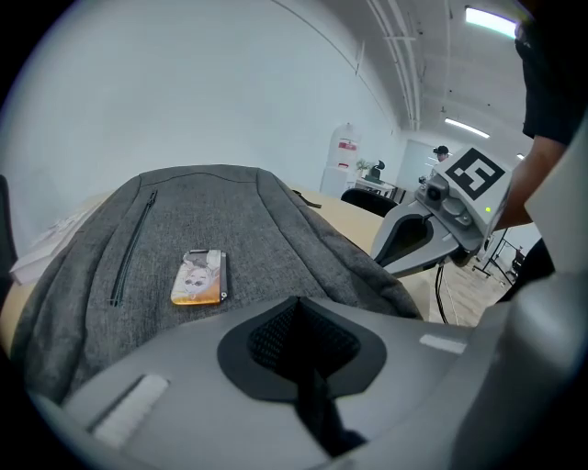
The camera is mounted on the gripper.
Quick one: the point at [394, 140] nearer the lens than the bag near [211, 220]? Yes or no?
no
